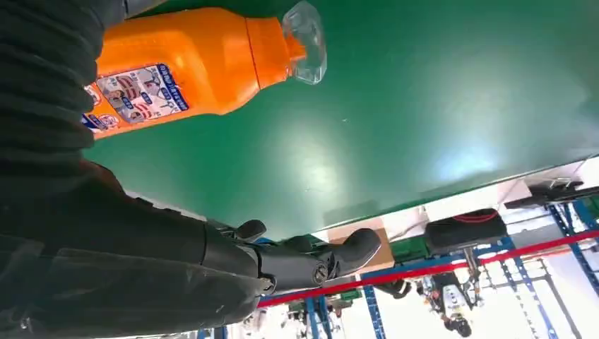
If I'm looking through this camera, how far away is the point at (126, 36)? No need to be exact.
22cm
